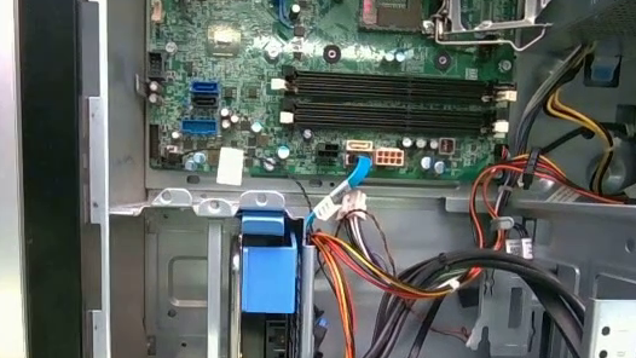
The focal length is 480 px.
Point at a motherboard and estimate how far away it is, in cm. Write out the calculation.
Pixel: (296, 55)
Edge pixels: (148, 62), (514, 62)
Apparent span = 514 - 148 = 366 px
True span ~ 24.7 cm
Distance = focal length * true span / apparent span = 480 * 24.7 / 366 = 32.4 cm
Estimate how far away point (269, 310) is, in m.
0.19
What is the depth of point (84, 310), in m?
0.17
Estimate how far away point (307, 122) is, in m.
0.32
